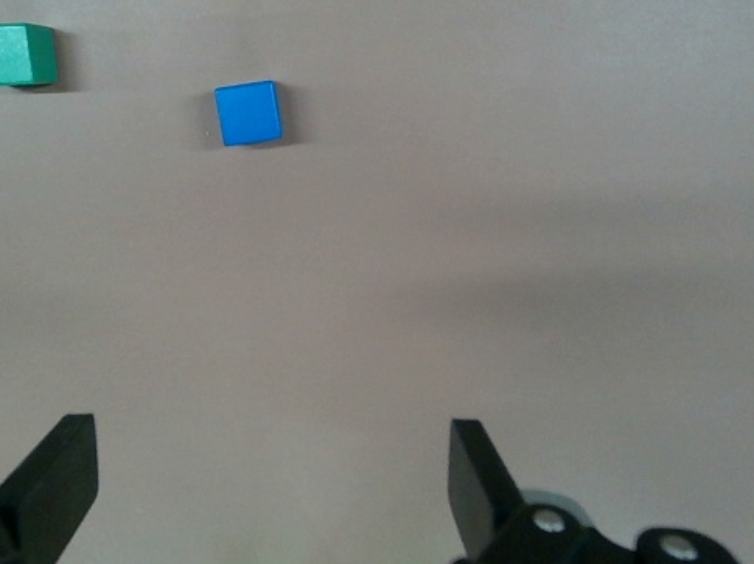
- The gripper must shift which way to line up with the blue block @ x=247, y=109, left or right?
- Left!
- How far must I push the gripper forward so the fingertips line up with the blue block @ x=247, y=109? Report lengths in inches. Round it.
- 14 inches along the approach axis.
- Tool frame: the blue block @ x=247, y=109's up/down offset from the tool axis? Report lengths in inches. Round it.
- Just 4 inches up.
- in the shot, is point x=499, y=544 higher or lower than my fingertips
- In the shot, point x=499, y=544 appears lower than the fingertips.
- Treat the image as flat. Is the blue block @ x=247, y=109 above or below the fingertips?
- The blue block @ x=247, y=109 appears above the fingertips in the image.
